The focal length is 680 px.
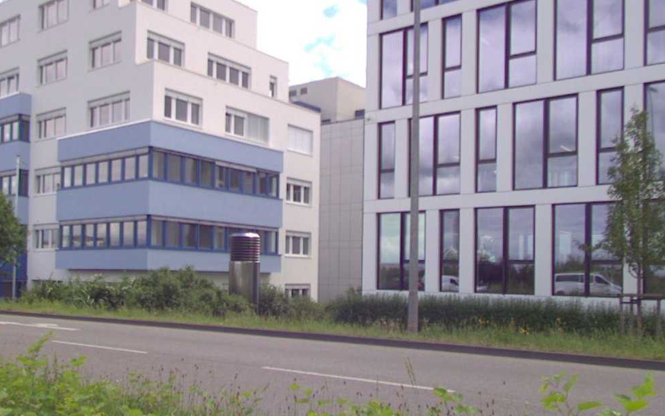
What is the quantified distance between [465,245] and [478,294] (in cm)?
173

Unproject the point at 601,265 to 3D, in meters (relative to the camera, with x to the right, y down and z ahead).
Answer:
(8.49, 1.82, 22.36)

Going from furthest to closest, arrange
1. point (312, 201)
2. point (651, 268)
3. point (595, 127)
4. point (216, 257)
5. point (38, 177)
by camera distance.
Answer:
1. point (312, 201)
2. point (38, 177)
3. point (216, 257)
4. point (595, 127)
5. point (651, 268)

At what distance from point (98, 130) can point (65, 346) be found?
30326mm

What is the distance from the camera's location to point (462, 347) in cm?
1169

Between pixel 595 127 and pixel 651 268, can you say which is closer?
pixel 651 268

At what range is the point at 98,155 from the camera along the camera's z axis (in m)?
38.8

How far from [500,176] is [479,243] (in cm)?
243

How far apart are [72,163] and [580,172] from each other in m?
29.8

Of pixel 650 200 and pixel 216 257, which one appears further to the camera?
pixel 216 257

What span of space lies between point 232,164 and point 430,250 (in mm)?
19273

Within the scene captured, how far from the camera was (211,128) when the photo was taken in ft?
136

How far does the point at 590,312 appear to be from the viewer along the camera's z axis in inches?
858

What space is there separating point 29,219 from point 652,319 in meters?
38.3

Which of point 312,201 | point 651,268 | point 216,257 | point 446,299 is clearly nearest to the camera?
point 651,268

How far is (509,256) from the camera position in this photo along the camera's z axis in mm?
24112

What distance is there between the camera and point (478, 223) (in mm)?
24791

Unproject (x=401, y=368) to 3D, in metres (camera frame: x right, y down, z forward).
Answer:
(1.00, 2.29, 9.90)

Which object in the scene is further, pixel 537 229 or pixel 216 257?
pixel 216 257

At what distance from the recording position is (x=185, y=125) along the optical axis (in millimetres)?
40000

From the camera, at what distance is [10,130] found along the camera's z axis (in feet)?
148

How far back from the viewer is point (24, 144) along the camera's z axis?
44.6 m

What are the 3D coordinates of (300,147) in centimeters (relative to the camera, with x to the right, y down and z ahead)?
(-241, -422, 4906)
